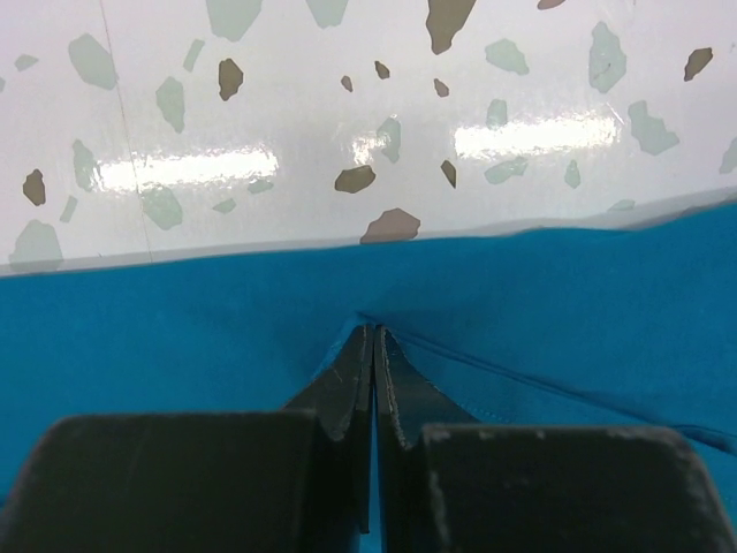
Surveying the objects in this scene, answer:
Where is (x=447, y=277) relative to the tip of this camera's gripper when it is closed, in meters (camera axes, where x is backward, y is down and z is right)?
(-0.004, -0.020, 0.025)

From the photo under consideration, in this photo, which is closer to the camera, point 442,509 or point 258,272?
point 442,509

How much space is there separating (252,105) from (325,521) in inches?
5.35

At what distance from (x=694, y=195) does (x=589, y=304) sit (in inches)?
1.92

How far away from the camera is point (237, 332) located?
162mm

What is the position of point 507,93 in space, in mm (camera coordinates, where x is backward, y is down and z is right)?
(-143, -60, 41)

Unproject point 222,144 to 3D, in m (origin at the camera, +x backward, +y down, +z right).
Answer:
(-0.153, -0.047, -0.052)

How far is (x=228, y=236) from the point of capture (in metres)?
0.160

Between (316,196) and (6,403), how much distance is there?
0.484 feet

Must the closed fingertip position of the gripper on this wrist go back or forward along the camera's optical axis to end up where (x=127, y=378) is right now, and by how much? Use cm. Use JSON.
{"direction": "forward", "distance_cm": 1.9}

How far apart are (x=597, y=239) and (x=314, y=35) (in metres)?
0.112

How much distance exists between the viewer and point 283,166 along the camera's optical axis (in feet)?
0.502

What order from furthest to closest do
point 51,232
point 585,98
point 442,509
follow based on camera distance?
point 51,232 → point 585,98 → point 442,509

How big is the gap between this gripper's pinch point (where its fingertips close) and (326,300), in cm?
2.2

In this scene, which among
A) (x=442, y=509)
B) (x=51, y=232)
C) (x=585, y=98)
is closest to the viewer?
(x=442, y=509)

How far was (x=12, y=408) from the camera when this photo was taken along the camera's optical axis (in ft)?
0.576

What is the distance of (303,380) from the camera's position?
0.535ft

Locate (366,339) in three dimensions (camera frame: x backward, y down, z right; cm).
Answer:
(-13.1, 1.6, -0.3)

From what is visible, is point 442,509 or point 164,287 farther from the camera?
point 164,287

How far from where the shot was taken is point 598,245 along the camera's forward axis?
0.147m

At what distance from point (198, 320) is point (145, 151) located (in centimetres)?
6.2

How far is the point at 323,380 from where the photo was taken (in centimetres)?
9.8

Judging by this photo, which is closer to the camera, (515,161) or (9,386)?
(515,161)

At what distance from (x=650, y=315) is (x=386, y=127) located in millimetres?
108

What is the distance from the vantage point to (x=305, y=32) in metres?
0.143

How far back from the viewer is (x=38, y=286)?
163mm

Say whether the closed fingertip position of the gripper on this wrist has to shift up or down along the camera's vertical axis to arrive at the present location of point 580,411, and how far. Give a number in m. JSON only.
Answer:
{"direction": "down", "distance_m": 0.027}
